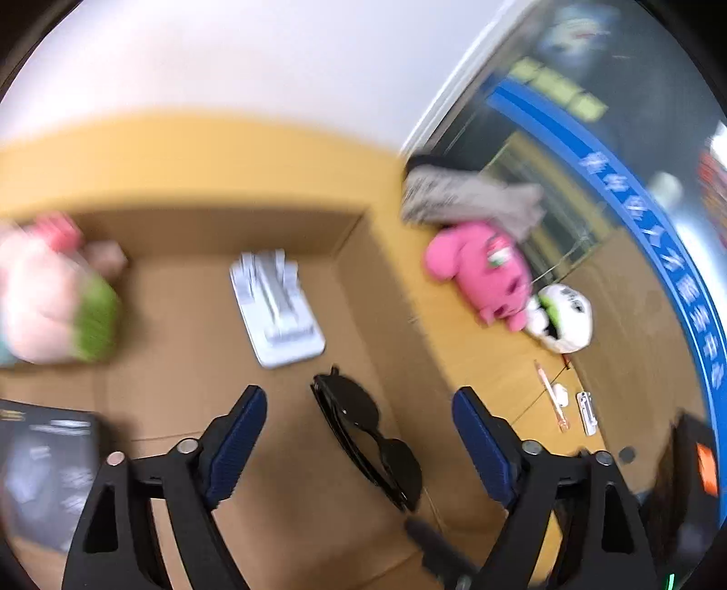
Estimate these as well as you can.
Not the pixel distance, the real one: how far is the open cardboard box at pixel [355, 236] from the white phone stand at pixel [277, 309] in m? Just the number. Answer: 0.119
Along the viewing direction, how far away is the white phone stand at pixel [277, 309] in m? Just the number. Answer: 0.240
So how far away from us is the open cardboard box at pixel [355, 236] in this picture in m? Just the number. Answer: 0.296
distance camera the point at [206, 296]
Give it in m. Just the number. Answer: 0.239
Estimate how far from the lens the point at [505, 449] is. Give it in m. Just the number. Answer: 0.070
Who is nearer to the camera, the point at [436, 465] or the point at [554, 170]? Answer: point at [436, 465]
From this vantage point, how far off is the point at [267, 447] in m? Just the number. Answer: 0.193
